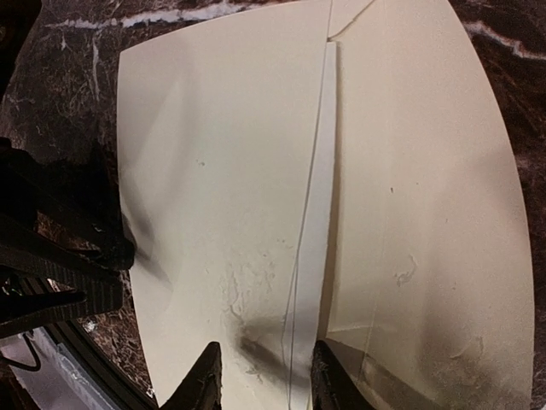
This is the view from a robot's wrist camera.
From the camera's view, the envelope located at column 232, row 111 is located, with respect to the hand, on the left.
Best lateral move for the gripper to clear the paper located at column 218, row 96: right.
